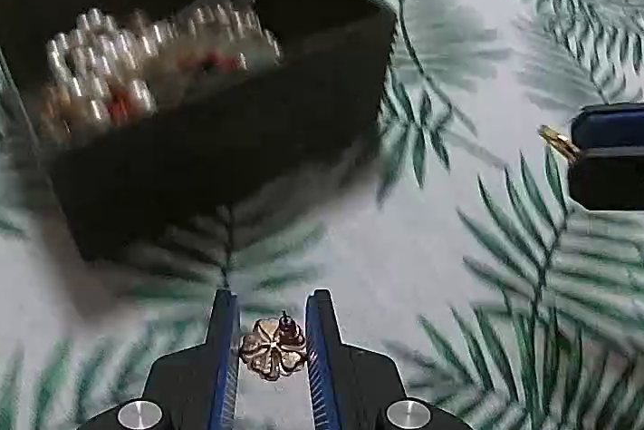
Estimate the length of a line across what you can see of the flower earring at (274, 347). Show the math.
Physical size ≈ 1.5 cm
Edges: (252, 325), (297, 370)
Size in pixels = √((297 - 252)² + (370 - 325)²) = 64 px
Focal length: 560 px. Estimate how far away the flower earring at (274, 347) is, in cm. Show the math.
Depth = focal length · physical size / size in pixels = 560 · 1.5 / 64 = 13.1 cm
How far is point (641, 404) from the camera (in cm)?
14.2
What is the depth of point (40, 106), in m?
0.230
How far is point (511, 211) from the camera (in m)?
0.198
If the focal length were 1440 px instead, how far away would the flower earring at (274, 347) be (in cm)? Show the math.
Depth = focal length · physical size / size in pixels = 1440 · 1.5 / 64 = 33.8 cm
